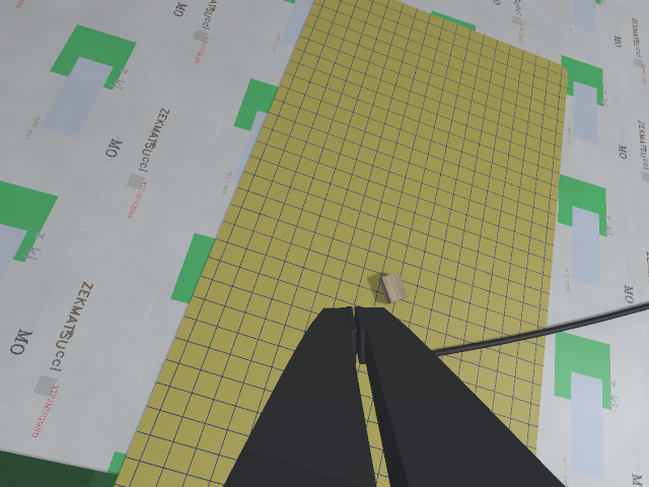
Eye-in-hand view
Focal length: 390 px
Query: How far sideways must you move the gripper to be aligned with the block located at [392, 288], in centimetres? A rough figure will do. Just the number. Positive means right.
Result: +6
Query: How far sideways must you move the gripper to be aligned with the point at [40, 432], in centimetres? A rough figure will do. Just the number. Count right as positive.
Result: -24
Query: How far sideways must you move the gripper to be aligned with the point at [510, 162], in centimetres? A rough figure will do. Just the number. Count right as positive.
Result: +22
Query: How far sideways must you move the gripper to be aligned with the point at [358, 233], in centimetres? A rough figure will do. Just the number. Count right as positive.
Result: +3
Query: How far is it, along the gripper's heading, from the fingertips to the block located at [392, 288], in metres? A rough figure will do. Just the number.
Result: 0.25
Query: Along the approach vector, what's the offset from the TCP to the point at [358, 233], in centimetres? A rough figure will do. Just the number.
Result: 29
